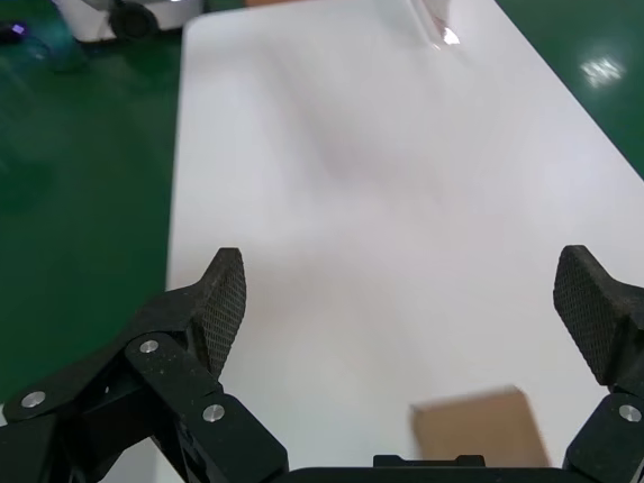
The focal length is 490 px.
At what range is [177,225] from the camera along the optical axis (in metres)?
0.650

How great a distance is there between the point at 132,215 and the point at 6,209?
464mm

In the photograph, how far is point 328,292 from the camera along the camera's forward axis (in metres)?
0.547

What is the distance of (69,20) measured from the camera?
2.113 meters

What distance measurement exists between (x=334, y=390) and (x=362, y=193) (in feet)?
0.836

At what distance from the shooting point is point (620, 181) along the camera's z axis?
1.815ft

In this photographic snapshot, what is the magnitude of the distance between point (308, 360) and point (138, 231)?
1193mm

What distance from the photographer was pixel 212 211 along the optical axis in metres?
0.657

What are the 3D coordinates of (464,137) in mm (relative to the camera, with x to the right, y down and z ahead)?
(194, -141, 650)

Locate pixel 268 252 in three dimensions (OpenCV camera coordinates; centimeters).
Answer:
(-6.3, 1.3, 59.8)

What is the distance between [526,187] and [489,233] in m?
0.086

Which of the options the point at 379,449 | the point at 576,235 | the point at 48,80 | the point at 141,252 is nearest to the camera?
the point at 379,449

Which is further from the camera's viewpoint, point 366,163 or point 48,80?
point 48,80

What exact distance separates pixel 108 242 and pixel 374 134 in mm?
1137

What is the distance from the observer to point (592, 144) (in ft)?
1.959

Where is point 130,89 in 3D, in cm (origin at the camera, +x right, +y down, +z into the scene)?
(-75.3, -60.6, 202.2)

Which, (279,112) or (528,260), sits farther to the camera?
(279,112)

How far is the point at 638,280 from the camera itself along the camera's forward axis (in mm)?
476

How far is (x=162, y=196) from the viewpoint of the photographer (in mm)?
1630

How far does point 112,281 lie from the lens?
1.463 metres

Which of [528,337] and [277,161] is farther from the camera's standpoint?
[277,161]

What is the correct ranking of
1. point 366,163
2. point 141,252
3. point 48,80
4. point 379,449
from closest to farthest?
1. point 379,449
2. point 366,163
3. point 141,252
4. point 48,80

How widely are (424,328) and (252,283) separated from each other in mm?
204
